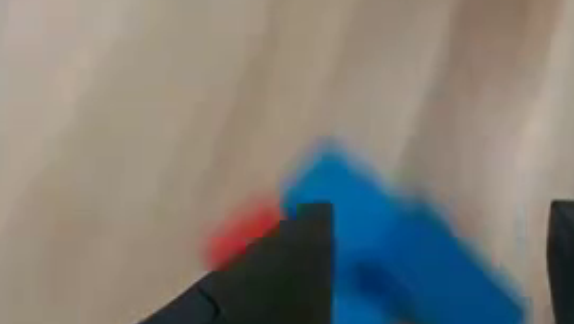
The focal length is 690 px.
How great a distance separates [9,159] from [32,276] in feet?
0.16

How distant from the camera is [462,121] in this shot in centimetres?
27.4

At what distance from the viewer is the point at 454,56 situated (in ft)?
0.93

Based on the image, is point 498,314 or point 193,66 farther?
point 193,66

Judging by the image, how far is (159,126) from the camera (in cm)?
28.7

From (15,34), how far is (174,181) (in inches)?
3.78

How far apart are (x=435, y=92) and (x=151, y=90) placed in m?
0.12

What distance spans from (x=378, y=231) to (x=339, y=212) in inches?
0.60

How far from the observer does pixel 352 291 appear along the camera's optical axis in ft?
0.81

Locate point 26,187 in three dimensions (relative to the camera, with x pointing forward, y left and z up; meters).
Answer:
(0.285, 0.100, -0.009)

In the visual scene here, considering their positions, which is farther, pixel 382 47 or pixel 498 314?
pixel 382 47

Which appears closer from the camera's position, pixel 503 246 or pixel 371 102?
pixel 503 246

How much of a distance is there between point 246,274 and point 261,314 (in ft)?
0.04

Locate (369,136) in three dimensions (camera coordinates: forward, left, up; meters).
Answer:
(0.276, -0.034, 0.010)

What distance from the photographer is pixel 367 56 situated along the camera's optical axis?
286 mm

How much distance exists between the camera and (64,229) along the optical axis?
0.914ft

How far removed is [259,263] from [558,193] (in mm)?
210

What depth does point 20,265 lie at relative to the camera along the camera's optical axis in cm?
27.7

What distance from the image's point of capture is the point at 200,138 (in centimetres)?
28.4

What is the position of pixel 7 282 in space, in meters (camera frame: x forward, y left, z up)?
(0.275, 0.102, -0.044)

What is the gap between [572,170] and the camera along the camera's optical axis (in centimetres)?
26.4

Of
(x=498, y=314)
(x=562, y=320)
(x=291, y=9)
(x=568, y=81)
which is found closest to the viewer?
(x=562, y=320)

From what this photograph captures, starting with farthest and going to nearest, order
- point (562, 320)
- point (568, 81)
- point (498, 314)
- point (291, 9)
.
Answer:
point (291, 9)
point (568, 81)
point (498, 314)
point (562, 320)
